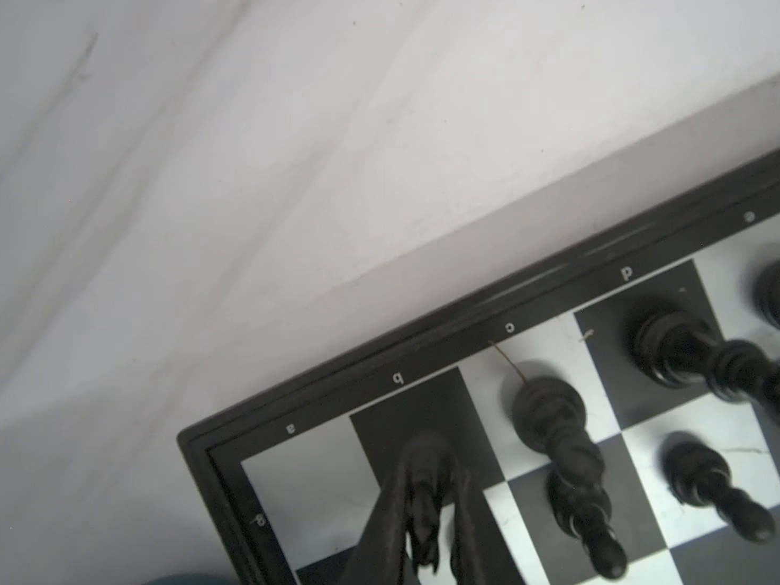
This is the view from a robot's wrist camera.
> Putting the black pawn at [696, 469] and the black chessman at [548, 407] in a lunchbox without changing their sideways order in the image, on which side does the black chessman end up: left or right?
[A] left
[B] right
A
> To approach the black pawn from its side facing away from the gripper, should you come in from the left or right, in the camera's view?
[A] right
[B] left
A
